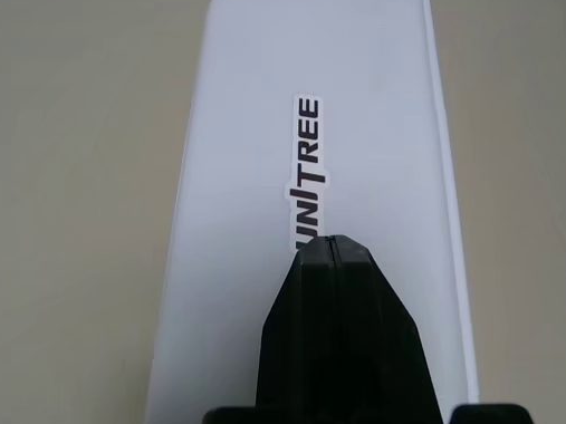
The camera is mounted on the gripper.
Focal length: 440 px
[request] How far does the lettering near (306, 166) lie from the point of view of this shot (millimetres)? Leave out the unit.
[reply] 139
[request] what depth is point (44, 124) at
(in millimetres) Leave out the unit.
[reply] 186
[request] what depth is point (198, 176) at
(in millimetres) Leave out the unit.
[reply] 142
[request] distance from camera to point (8, 79) (millimetres)? Leave out the unit.
[reply] 201
[request] Point (266, 282) is how far from the camera (millimetres)? Leave out the unit.
[reply] 123
[request] How long would a straight line from point (266, 282) to the lettering near (306, 166) be (millimetres)? Leave out the unit.
[reply] 39
[request] Depth estimate for point (312, 337), please. (in millimetres) Leave out the unit.
[reply] 76
[request] What's the camera depth reading for point (169, 415) (millimetres)? Leave out the unit.
[reply] 113
